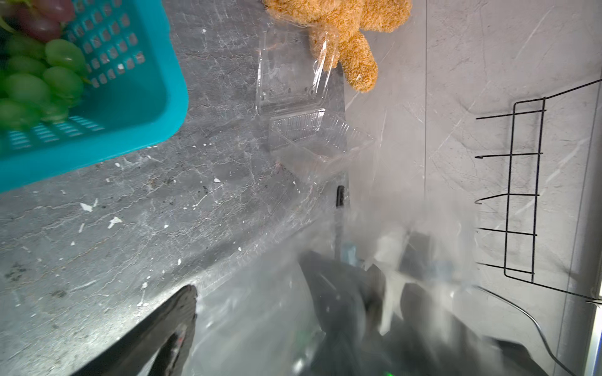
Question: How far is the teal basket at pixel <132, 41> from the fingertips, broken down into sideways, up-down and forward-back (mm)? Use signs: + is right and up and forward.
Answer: (-110, 102, 99)

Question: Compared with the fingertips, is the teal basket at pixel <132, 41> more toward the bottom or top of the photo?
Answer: top

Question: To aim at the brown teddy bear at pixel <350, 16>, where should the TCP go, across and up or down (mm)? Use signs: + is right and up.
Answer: (91, 164)

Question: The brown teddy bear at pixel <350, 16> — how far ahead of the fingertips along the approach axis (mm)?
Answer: 405

